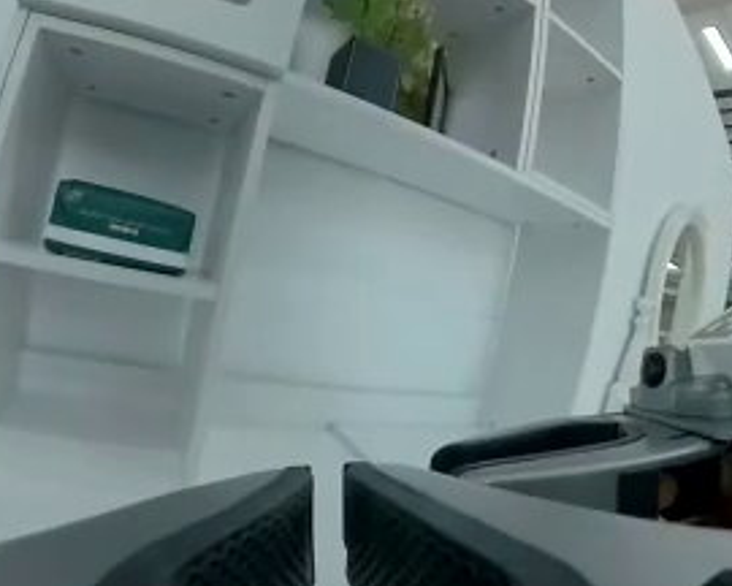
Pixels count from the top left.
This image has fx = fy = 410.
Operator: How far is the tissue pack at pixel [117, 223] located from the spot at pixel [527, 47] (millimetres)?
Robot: 701 millimeters.
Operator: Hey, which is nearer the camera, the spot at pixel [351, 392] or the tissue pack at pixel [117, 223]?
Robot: The tissue pack at pixel [117, 223].
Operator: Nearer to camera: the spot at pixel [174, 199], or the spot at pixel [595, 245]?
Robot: The spot at pixel [174, 199].
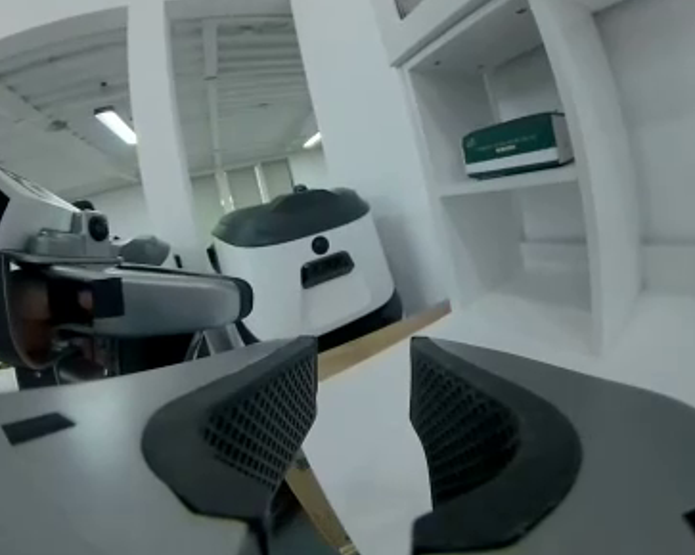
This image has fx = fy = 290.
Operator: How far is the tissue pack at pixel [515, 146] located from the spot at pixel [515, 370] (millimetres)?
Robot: 389 millimeters.
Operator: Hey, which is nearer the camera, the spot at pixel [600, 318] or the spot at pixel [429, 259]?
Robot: The spot at pixel [600, 318].
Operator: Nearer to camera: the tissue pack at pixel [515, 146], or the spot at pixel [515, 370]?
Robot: The spot at pixel [515, 370].
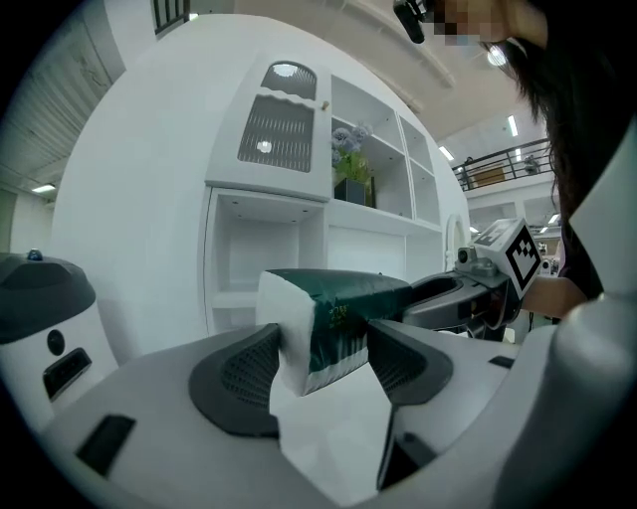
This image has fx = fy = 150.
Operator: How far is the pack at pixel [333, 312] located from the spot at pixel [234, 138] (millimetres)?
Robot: 428 millimeters.
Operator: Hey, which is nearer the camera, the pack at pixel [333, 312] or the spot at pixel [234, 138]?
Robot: The pack at pixel [333, 312].
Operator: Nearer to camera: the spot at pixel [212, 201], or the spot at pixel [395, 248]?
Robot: The spot at pixel [212, 201].
